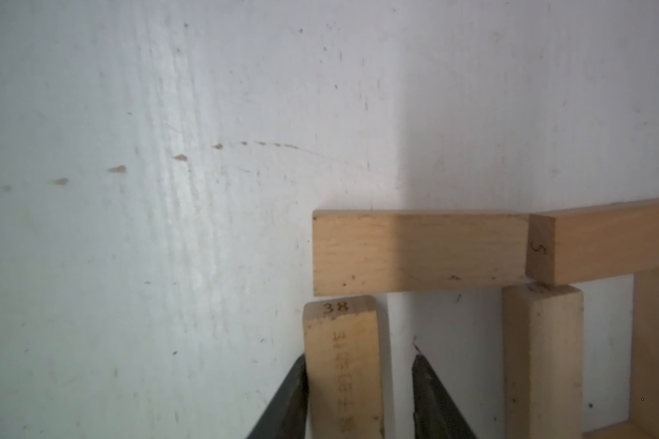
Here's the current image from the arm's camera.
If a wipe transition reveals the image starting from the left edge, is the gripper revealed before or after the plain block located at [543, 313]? before
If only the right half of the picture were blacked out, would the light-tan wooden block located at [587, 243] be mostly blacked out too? yes
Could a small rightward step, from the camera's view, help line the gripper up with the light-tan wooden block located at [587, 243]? yes
